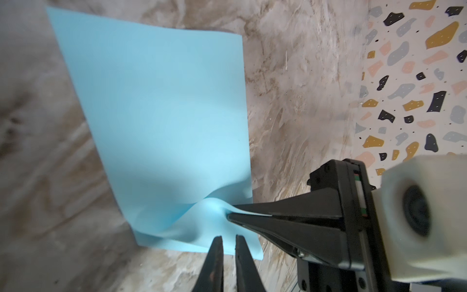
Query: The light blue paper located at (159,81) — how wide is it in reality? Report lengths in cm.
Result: 10.3cm
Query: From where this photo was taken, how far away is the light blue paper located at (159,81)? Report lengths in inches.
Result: 3.5in
